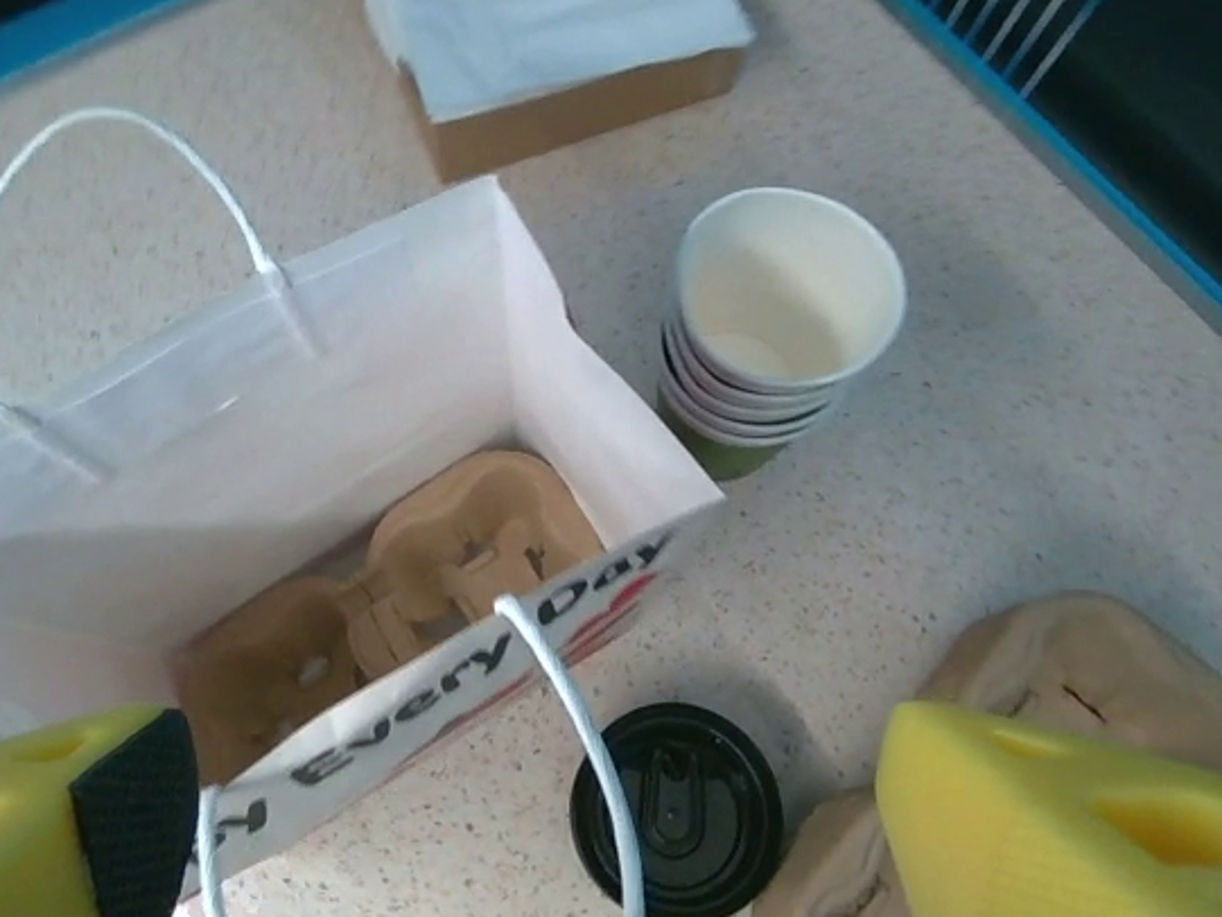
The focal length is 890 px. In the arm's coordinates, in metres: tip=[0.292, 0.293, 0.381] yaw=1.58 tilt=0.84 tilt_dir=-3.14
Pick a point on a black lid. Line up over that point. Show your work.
Black lid: pixel (699, 782)
Where the gripper would land: (526, 769)
Error right in the image: about 0.078 m
Error up in the image: about -0.006 m
Image right, in the arm's axes = (cos(yaw), sin(yaw)) = (cos(1.58), sin(1.58)) = (-0.009, 1.000)
Image up, in the arm's axes = (-sin(yaw), cos(yaw)) = (-1.000, -0.009)
Move = error right * image right + error up * image up = 0.078 * (-0.009, 1.000) + (-0.006) * (-1.000, -0.009) = (0.005, 0.078) m
Target = tip + move = (0.292, 0.293) + (0.005, 0.078) = (0.297, 0.371) m
Distance to move = sqrt(0.005^2 + 0.078^2) = 0.078 m
Lined up before the move (within 0.02 m)? 0.078 >= 0.02, so no
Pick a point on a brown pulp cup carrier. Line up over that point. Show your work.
Brown pulp cup carrier: pixel (1074, 662)
Where the gripper would land: (526, 769)
Error right in the image: about 0.235 m
Error up in the image: about 0.041 m
Image right, in the arm's axes = (cos(yaw), sin(yaw)) = (cos(1.58), sin(1.58)) = (-0.009, 1.000)
Image up, in the arm's axes = (-sin(yaw), cos(yaw)) = (-1.000, -0.009)
Move = error right * image right + error up * image up = 0.235 * (-0.009, 1.000) + 0.041 * (-1.000, -0.009) = (-0.043, 0.235) m
Target = tip + move = (0.292, 0.293) + (-0.043, 0.235) = (0.249, 0.528) m
Distance to move = sqrt((-0.043)^2 + 0.235^2) = 0.239 m
Lined up before the move (within 0.02 m)? 0.239 >= 0.02, so no
